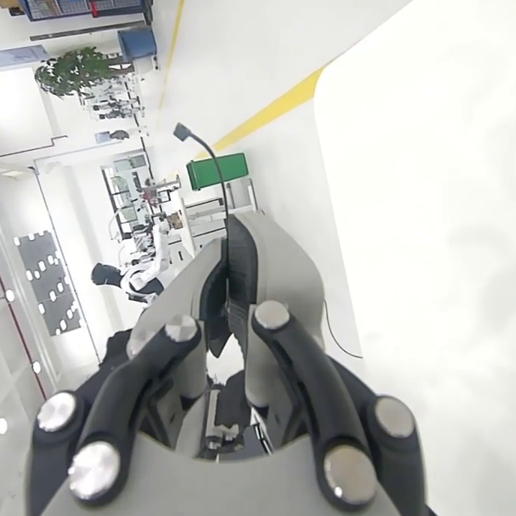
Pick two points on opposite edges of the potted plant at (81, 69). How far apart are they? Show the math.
Actual size ~ 112.2 cm
Endpoints: (42, 87), (110, 57)
Size in pixels = sqrt((110 - 42)**2 + (87 - 57)**2) = 74 px
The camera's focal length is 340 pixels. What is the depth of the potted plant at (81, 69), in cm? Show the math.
Distance from the camera = focal length * actual size / size in pixels = 340 * 112.2 / 74 = 515.5 cm
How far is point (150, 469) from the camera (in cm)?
6.0
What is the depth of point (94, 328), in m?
7.031
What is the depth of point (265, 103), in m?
2.123
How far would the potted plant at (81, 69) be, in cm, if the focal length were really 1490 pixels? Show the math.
Distance from the camera = focal length * actual size / size in pixels = 1490 * 112.2 / 74 = 2259.2 cm
